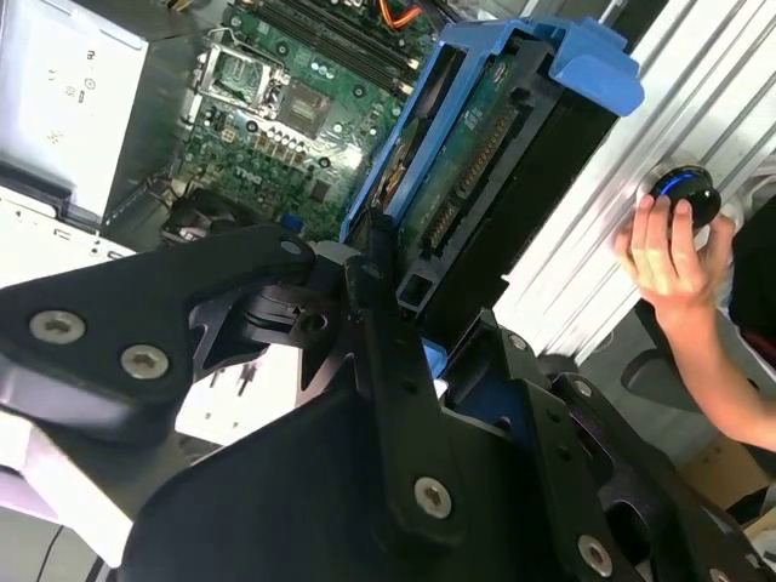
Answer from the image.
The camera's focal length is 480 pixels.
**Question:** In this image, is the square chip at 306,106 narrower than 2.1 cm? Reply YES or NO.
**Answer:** NO

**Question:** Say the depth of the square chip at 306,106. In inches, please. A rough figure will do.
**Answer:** 17 in

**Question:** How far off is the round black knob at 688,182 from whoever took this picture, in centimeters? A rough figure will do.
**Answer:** 47 cm

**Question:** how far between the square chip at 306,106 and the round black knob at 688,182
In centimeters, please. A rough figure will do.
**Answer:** 38 cm

